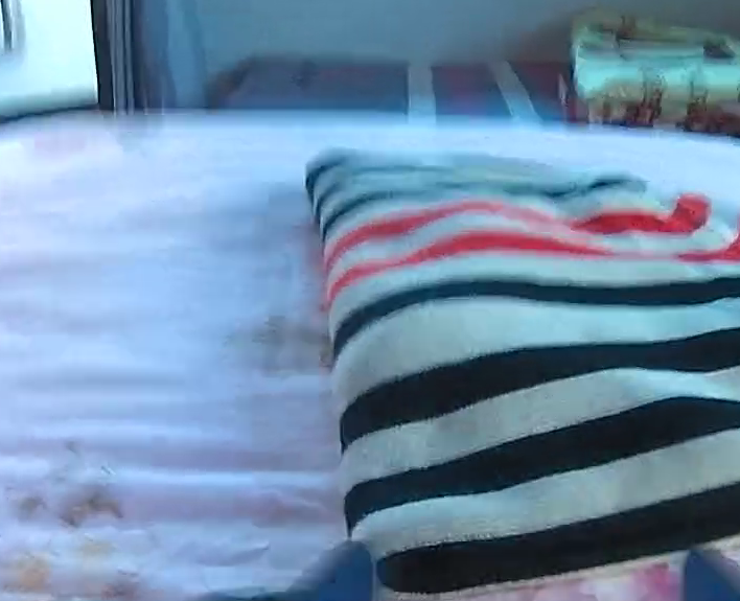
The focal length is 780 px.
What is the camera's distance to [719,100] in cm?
127.8

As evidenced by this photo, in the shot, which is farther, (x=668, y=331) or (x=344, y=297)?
(x=344, y=297)

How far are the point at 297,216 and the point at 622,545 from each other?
0.996 feet

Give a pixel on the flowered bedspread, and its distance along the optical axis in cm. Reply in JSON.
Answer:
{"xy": [30, 332], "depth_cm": 36.8}

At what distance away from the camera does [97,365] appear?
343 mm

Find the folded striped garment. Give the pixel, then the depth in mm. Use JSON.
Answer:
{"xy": [605, 385], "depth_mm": 246}

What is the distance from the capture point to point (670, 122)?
4.319 ft

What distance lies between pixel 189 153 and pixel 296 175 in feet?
0.355

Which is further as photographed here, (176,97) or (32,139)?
(176,97)

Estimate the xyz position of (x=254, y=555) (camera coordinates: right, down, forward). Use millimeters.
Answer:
(-41, 83, 247)

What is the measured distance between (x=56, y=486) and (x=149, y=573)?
0.061m

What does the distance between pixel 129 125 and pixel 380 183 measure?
34.8 centimetres

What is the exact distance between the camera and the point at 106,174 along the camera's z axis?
1.805 ft

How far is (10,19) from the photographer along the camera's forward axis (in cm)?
311.7

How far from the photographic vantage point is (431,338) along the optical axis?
0.897ft

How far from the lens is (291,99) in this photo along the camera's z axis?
5.377 ft

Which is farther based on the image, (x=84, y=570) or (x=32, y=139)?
(x=32, y=139)

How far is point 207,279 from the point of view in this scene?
40.8 cm

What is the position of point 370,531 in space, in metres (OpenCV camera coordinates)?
(-0.001, 0.067, 0.221)
